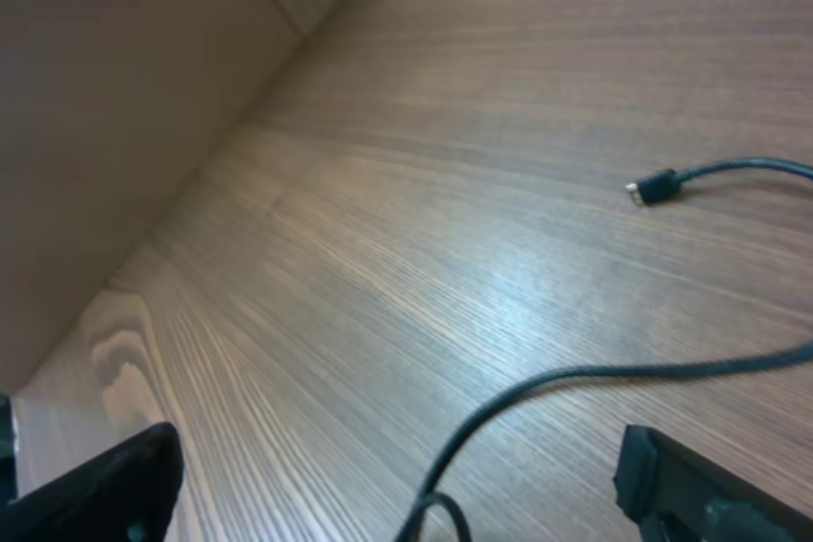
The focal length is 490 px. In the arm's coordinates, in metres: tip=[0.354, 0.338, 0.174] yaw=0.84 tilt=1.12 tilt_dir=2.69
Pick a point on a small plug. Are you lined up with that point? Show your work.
Small plug: pixel (660, 185)
Where the gripper would land, going straight down: below the image
Error right in the image ≈ 0.073 m
Error up in the image ≈ 0.186 m
Image right, in the arm's axes = (cos(yaw), sin(yaw)) = (cos(0.84), sin(0.84)) = (0.667, 0.745)
Image up, in the arm's axes = (-sin(yaw), cos(yaw)) = (-0.745, 0.667)
Move = error right * image right + error up * image up = 0.073 * (0.667, 0.745) + 0.186 * (-0.745, 0.667) = (-0.090, 0.178) m
New position = tip + move = (0.354, 0.338) + (-0.090, 0.178) = (0.264, 0.516) m
Length of the move = sqrt((-0.090)^2 + 0.178^2) = 0.199 m
Lined up (within 0.02 m)? 0.199 >= 0.02, so no
